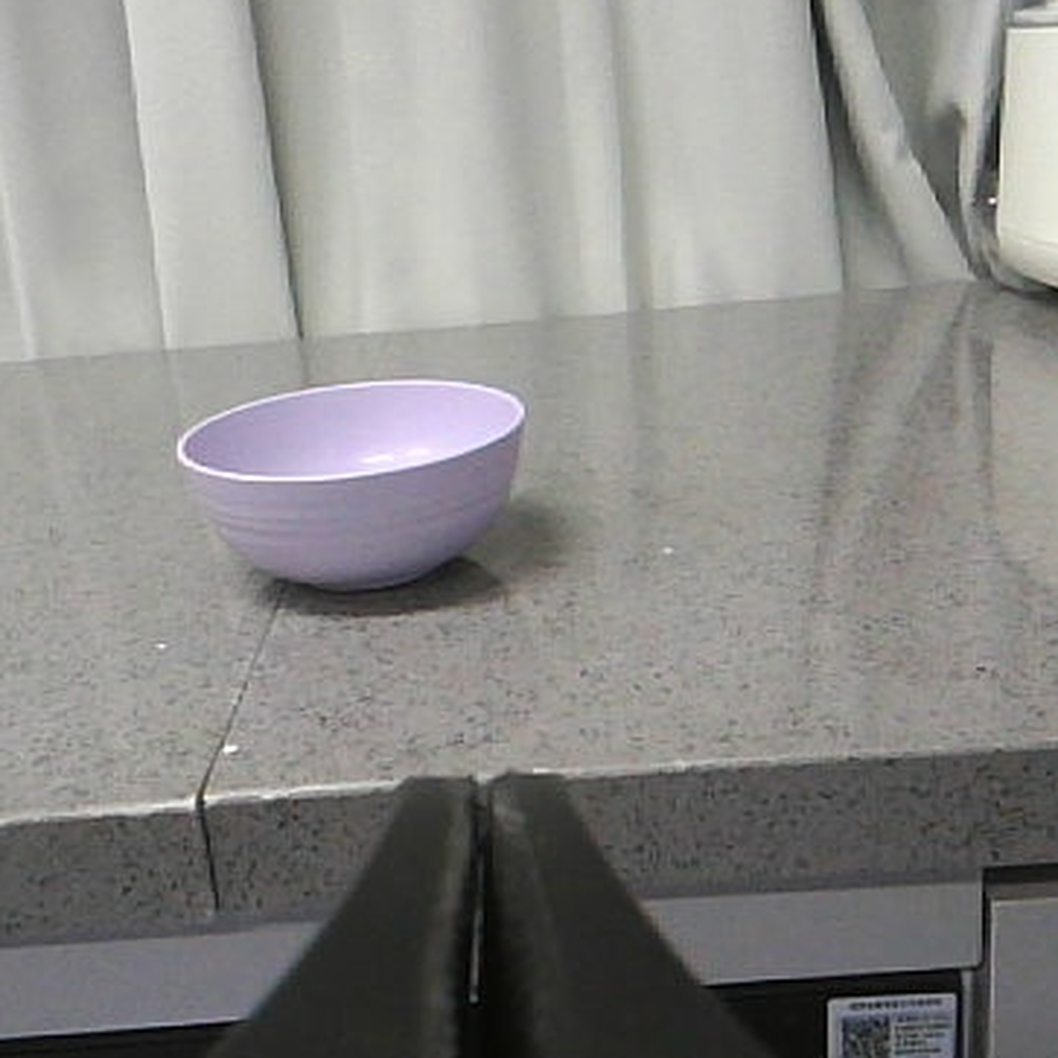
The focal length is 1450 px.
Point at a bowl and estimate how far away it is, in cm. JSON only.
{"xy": [359, 485], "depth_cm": 49.6}
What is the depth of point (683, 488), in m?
0.632
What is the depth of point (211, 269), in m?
1.005
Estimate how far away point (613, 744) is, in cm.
42.0
